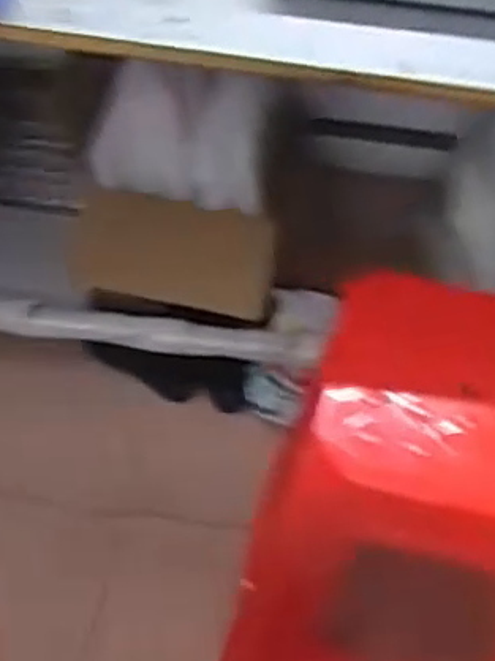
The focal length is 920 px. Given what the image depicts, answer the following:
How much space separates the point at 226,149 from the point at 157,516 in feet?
1.893

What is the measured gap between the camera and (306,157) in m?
1.890

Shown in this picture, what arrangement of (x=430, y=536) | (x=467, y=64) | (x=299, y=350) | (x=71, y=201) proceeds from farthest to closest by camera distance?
(x=71, y=201) > (x=299, y=350) > (x=467, y=64) > (x=430, y=536)

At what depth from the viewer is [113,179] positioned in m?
1.533

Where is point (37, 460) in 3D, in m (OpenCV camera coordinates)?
(-0.311, 0.194, 1.363)

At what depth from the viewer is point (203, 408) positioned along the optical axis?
4.753 ft

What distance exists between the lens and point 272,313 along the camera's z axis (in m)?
1.508

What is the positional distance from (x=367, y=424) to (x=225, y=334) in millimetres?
533

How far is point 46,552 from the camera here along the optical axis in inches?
49.05

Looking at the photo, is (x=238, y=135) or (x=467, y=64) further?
(x=238, y=135)

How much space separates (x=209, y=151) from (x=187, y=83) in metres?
0.126

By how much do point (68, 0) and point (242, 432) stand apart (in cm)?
72.4

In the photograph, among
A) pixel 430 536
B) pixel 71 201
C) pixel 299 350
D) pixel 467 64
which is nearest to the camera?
pixel 430 536

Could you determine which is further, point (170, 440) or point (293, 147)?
point (293, 147)

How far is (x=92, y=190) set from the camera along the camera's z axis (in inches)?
69.70

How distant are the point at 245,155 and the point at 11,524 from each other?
65.7cm

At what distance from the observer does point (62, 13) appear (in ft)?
2.937

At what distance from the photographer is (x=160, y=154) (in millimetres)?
1484

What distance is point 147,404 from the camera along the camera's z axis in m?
1.432

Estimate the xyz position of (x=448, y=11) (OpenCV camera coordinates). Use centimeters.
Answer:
(21.1, -33.4, 96.3)

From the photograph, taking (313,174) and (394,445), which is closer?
(394,445)

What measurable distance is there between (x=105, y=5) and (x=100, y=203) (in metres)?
0.908

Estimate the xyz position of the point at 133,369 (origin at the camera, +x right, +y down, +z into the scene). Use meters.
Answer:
(-0.179, 0.062, 1.449)
